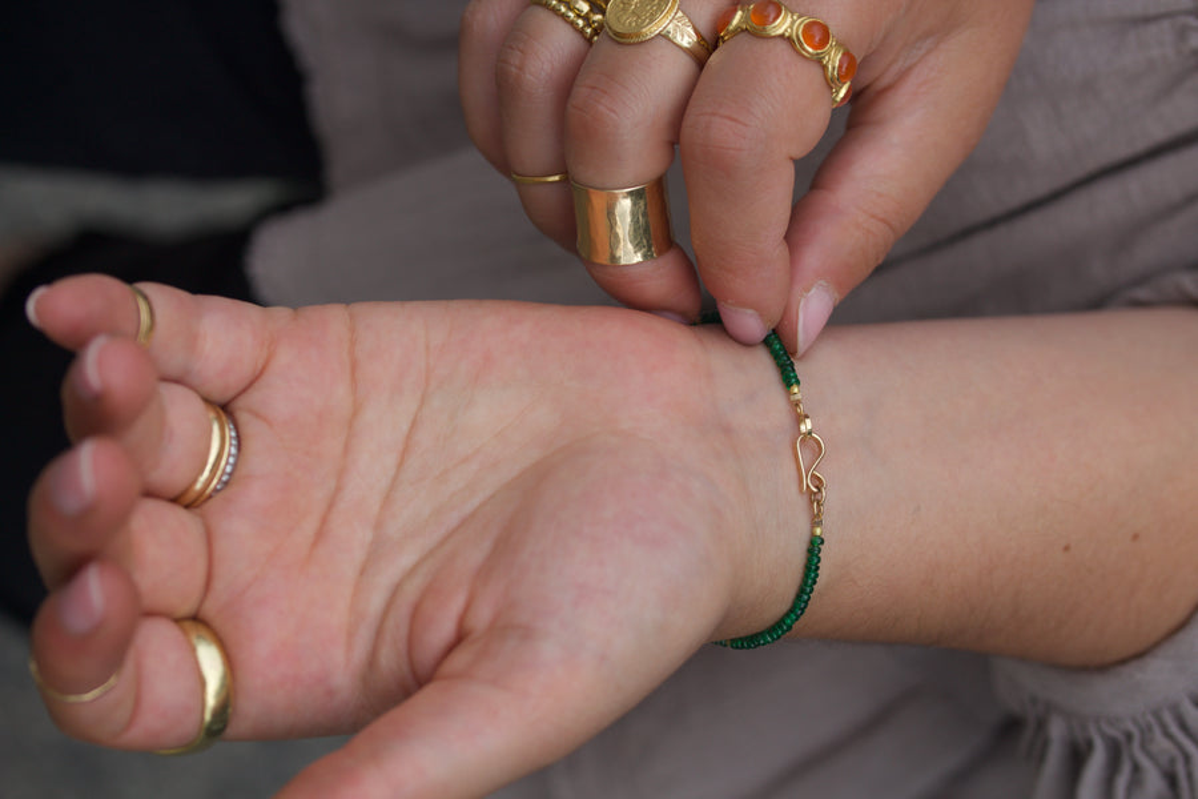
| the stacked ring located at (214,460)-to-surface at (9,426) depth gap | 3.3in |
| closest between the gold s-hook clasp located at (811,472) and the gold ring located at (210,685) | the gold ring |
| measured depth of the beaded bracelet located at (813,496) | 9.5in |
| the surface at (754,357) distance from viewpoint | 10.0in |
| camera depth of the surface at (731,397) | 9.6in |
| estimated depth of the surface at (630,27) | 8.8in |
